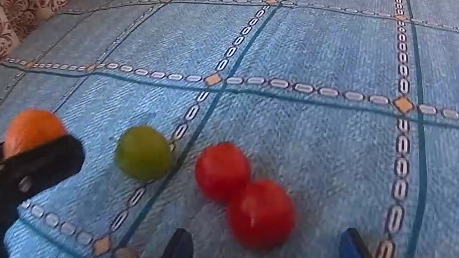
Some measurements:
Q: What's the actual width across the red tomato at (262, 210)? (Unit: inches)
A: 1.0 in.
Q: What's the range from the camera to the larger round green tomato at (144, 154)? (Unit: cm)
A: 14.2 cm.
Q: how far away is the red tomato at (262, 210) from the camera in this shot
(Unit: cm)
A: 11.6 cm.
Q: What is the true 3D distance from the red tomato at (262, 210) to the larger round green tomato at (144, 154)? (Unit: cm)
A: 6.8 cm.
